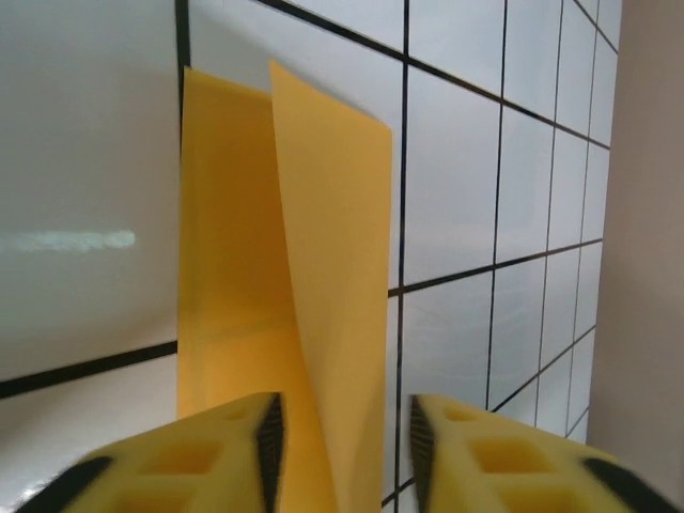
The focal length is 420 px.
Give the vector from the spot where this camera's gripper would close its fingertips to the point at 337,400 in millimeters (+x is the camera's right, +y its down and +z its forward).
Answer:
(-3, 20, 69)

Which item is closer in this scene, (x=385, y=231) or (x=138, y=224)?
(x=138, y=224)

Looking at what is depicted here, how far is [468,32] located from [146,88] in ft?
0.576

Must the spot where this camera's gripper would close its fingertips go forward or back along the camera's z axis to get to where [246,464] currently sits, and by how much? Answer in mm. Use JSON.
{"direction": "back", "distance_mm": 24}

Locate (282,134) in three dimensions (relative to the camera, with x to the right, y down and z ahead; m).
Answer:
(-0.018, -0.039, 0.133)

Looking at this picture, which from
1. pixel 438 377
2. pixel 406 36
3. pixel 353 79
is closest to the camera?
pixel 353 79

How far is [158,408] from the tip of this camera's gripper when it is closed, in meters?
0.054

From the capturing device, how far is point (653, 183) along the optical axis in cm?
48.2

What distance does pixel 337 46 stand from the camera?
0.149 metres

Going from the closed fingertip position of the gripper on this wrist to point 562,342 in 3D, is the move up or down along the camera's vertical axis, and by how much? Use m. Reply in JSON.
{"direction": "down", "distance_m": 0.044}

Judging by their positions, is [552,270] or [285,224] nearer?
[285,224]

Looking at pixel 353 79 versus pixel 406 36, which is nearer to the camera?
pixel 353 79

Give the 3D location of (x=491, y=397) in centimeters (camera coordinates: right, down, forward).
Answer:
(10.1, 9.2, 28.0)

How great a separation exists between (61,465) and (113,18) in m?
0.104

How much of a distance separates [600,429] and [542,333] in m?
0.307

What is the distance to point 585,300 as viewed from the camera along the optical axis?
1.454 feet

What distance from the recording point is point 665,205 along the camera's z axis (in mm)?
477

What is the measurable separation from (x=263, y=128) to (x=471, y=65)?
0.473 feet

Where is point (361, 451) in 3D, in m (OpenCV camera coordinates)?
(0.009, 0.082, 0.179)

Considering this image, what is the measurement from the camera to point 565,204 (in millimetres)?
363

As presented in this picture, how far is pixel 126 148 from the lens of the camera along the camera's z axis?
101mm

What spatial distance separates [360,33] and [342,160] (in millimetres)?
49

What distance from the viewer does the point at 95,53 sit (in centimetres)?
9.5

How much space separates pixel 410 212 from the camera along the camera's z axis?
0.630 ft

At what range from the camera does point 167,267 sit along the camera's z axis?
112 millimetres

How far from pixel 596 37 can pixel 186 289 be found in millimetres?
445

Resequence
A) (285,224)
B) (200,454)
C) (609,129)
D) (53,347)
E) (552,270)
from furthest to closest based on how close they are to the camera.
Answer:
(609,129) > (552,270) > (285,224) > (53,347) > (200,454)
